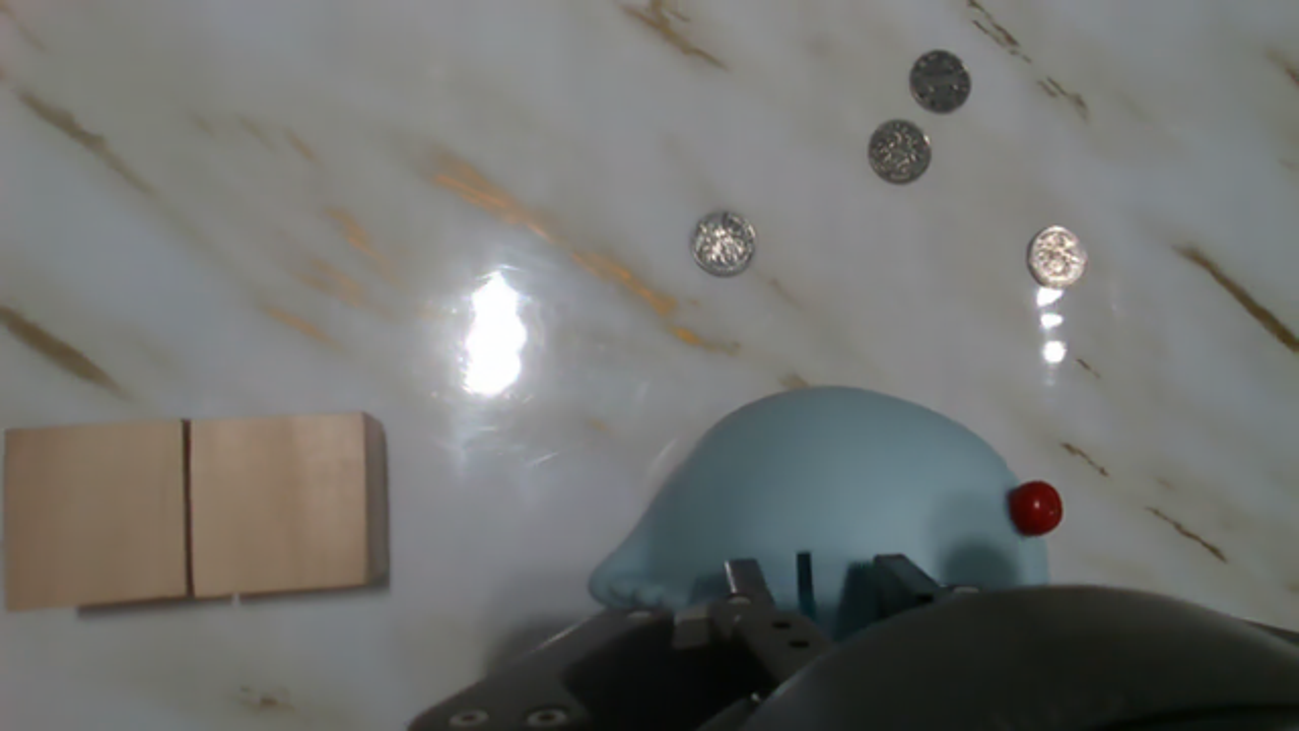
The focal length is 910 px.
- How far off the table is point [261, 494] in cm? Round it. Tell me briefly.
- Measured up from the table, point [261, 494] is at 5 cm.
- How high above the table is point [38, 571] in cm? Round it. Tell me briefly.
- Point [38, 571] is 5 cm above the table.
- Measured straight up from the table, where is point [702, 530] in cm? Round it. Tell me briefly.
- Point [702, 530] is 9 cm above the table.
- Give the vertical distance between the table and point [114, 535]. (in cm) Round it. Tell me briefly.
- Measured up from the table, point [114, 535] is at 5 cm.
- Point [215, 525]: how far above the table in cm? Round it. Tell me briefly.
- Point [215, 525] is 5 cm above the table.
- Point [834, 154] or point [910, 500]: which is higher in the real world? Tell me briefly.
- The one that's higher is point [910, 500].
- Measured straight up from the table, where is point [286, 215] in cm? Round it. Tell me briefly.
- Relative to the table, the height of point [286, 215] is 0 cm.
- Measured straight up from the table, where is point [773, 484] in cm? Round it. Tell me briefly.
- Relative to the table, the height of point [773, 484] is 10 cm.
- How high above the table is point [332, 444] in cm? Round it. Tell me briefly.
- Relative to the table, the height of point [332, 444] is 5 cm.
